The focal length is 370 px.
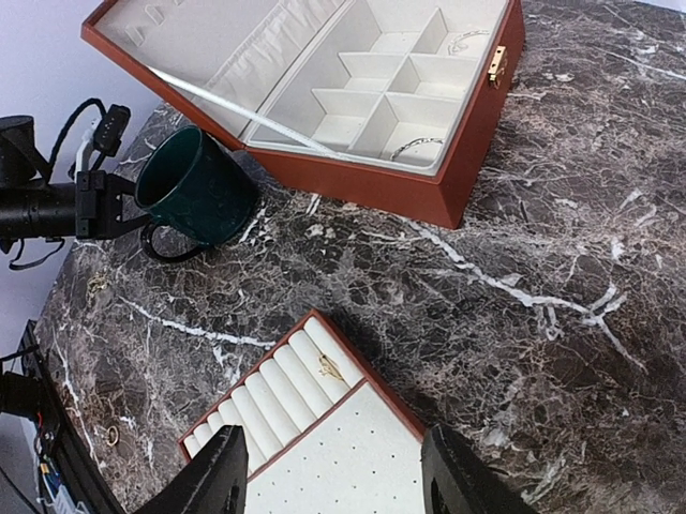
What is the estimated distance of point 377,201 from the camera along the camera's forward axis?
258mm

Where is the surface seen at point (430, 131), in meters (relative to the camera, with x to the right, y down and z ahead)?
(0.078, -0.102, 0.277)

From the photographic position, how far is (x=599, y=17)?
0.253 meters

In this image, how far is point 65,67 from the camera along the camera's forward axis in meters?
0.478

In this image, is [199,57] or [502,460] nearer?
[502,460]

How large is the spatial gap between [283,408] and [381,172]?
0.159 meters

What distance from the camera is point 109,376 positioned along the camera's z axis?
34.5 cm

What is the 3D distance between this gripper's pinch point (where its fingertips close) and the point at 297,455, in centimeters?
12.8

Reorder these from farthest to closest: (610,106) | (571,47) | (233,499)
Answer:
1. (571,47)
2. (610,106)
3. (233,499)

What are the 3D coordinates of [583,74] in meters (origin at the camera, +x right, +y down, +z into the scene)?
(0.217, -0.159, 0.240)

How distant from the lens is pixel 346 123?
12.84 inches

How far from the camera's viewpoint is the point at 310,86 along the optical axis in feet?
1.056

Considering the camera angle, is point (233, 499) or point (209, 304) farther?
point (209, 304)

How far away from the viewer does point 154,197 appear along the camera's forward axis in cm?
31.7

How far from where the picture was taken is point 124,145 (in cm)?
60.5

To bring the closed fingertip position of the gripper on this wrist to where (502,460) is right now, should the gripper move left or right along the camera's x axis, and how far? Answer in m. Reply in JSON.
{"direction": "right", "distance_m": 0.094}

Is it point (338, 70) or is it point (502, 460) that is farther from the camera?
point (338, 70)

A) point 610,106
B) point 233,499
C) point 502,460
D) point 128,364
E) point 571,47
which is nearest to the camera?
point 233,499

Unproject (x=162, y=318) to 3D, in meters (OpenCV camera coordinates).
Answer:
(-0.171, 0.061, 0.340)

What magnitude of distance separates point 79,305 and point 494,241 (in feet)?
1.719

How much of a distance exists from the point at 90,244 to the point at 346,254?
1.485 ft

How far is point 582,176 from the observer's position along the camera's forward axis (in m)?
0.212

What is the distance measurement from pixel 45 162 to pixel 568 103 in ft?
1.577

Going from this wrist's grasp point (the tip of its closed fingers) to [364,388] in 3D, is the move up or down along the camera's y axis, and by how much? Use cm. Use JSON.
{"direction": "down", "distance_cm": 2.3}

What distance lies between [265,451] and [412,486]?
97mm

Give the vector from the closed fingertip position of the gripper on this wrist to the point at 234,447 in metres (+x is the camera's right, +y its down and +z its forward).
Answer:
(-0.027, -0.002, -0.007)

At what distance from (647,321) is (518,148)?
0.506 ft
